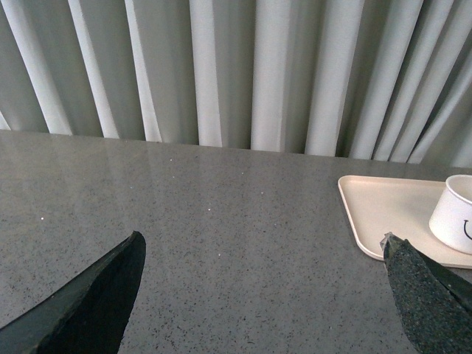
required lateral move for the mug located at [451, 217] ... Right.
forward distance from the jaw tips along the gripper's axis to the mug located at [451, 217] ... 246 millimetres.
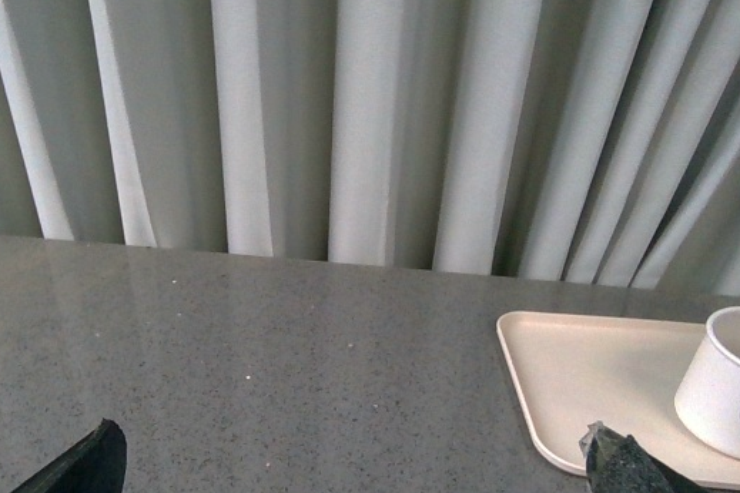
required lateral move for the mug located at [717, 392] ... Right.
forward distance from the jaw tips along the gripper's axis to the mug located at [717, 392] ... 246 millimetres.
